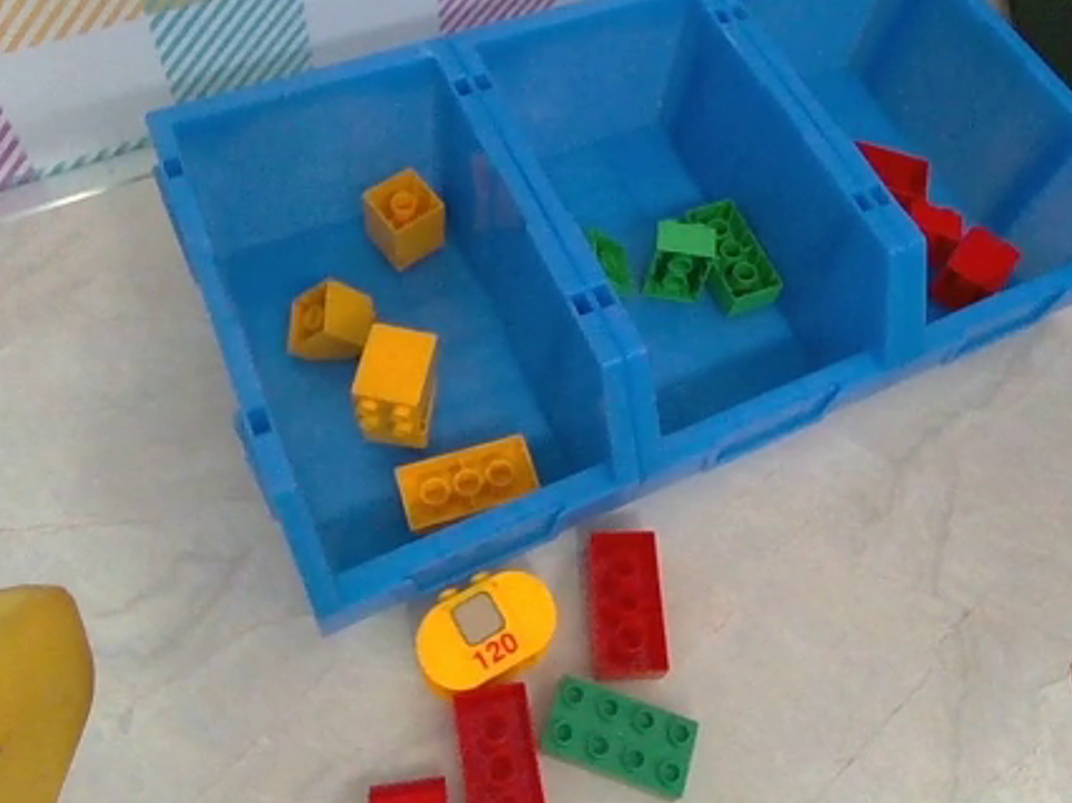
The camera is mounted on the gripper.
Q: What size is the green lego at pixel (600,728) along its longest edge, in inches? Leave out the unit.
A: 2.5
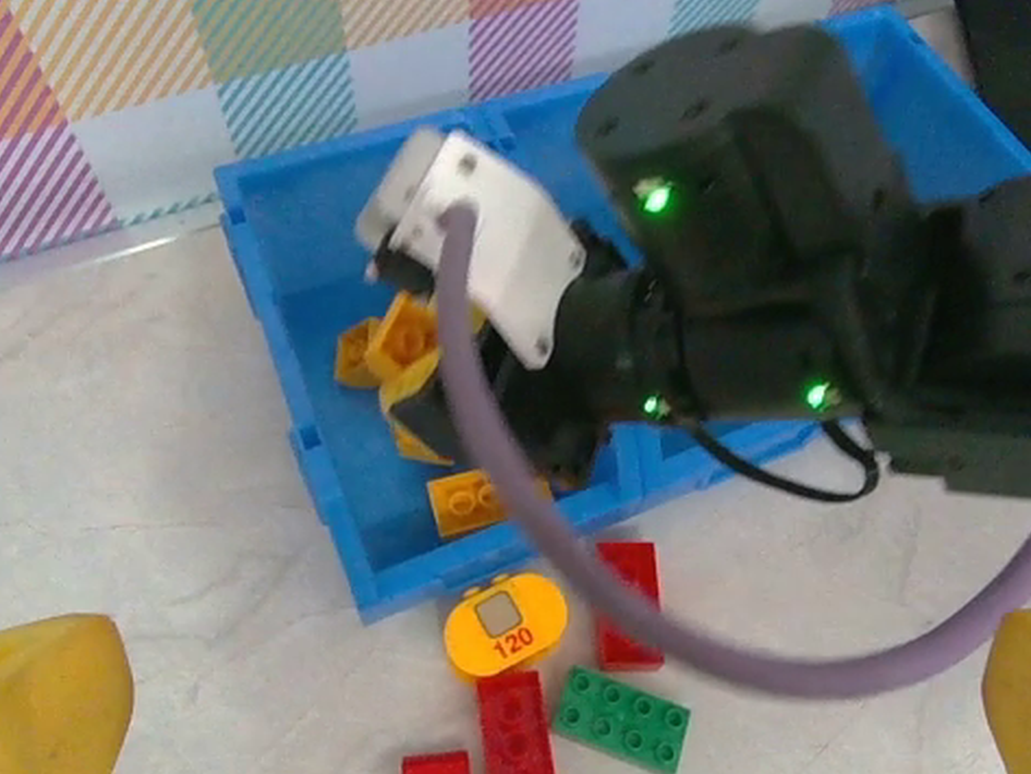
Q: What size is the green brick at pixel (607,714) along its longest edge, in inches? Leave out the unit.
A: 2.5
